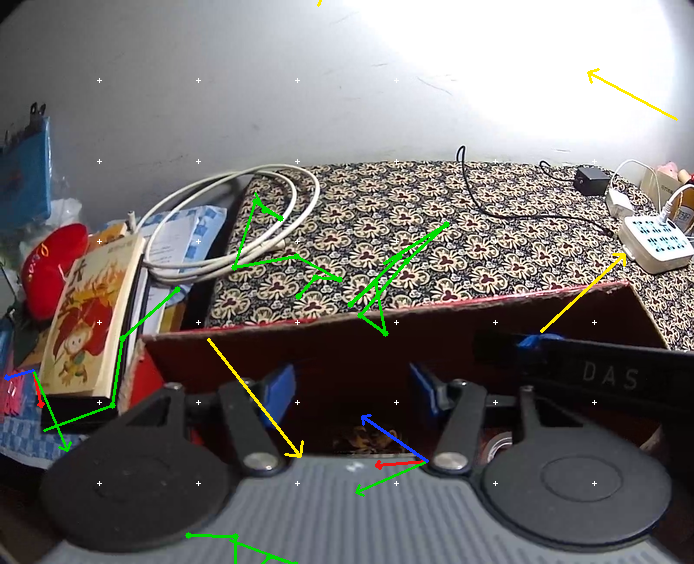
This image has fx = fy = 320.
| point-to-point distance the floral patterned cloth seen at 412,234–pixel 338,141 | 21.3 cm |
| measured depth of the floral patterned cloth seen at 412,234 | 36.8 cm |
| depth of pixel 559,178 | 47.1 cm |
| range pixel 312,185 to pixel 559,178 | 42.7 cm |
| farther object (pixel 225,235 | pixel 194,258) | pixel 225,235 |
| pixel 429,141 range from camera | 47.3 cm |
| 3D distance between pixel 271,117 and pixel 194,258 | 23.8 cm |
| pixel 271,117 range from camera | 42.4 cm |
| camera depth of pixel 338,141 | 46.4 cm |
